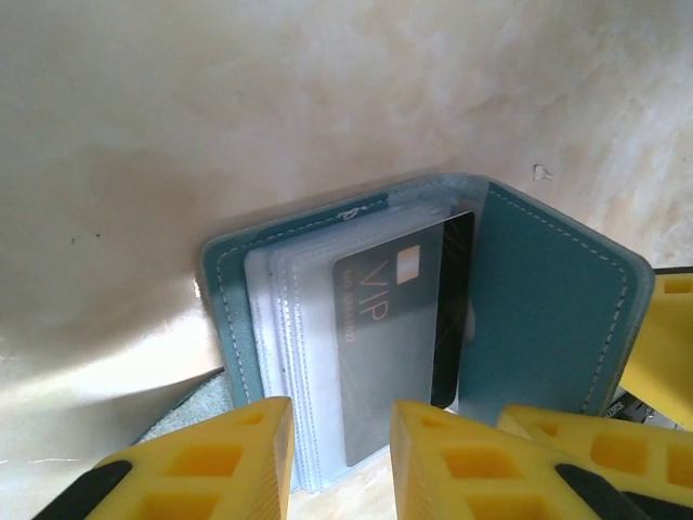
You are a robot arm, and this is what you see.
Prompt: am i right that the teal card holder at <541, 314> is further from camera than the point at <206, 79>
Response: yes

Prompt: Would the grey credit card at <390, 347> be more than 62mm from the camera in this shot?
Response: yes

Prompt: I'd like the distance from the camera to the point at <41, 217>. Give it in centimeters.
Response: 8.4cm

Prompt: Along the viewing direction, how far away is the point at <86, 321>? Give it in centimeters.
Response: 9.6cm

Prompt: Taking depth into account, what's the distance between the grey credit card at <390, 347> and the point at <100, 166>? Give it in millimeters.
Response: 96mm

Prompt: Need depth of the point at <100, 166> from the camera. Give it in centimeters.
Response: 8.6cm

